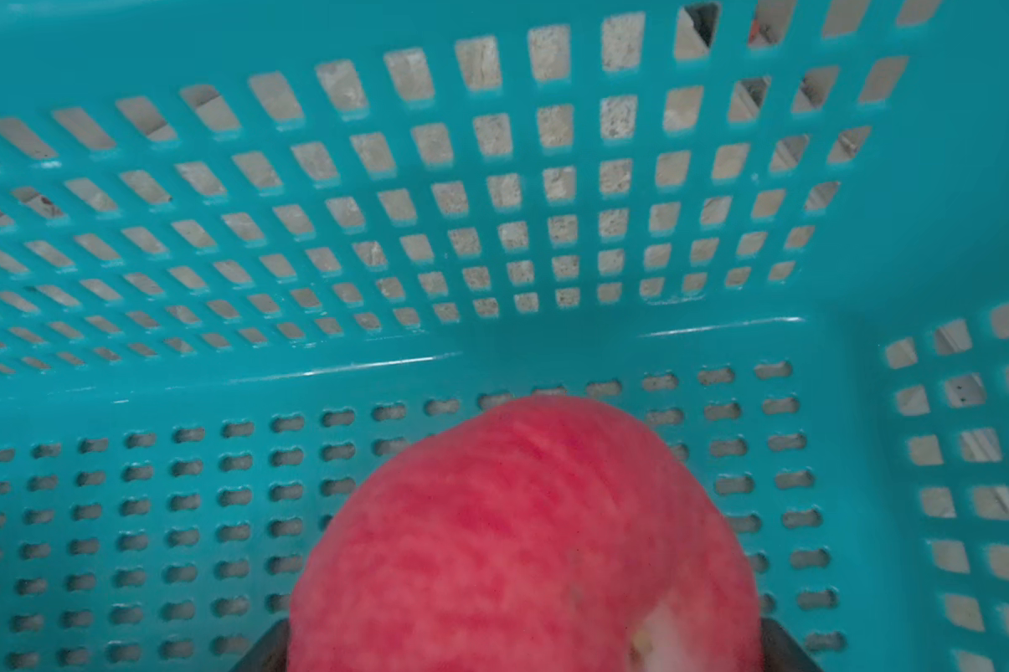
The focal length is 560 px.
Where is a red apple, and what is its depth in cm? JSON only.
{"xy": [523, 588], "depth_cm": 6.7}
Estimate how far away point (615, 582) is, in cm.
7.2
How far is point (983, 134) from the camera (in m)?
0.098
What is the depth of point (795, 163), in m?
0.110
